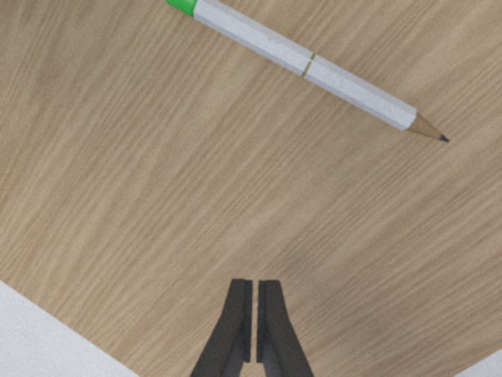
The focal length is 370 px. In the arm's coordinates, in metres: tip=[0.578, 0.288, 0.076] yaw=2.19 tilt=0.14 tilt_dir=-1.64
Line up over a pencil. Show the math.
Pencil: at (307, 65)
Where the gripper would land: (268, 235)
Error right in the picture ~ 0.013 m
Error up in the picture ~ 0.078 m
Picture right, in the arm's axes = (cos(yaw), sin(yaw)) = (cos(2.19), sin(2.19)) = (-0.580, 0.814)
Picture up, in the arm's axes = (-sin(yaw), cos(yaw)) = (-0.814, -0.580)
Move = error right * picture right + error up * picture up = 0.013 * (-0.580, 0.814) + 0.078 * (-0.814, -0.580) = (-0.071, -0.035) m
New position = tip + move = (0.578, 0.288) + (-0.071, -0.035) = (0.507, 0.253) m
Length of the move = sqrt((-0.071)**2 + (-0.035)**2) = 0.079 m
Lined up before the move (within 0.02 m)? 0.079 >= 0.02, so no
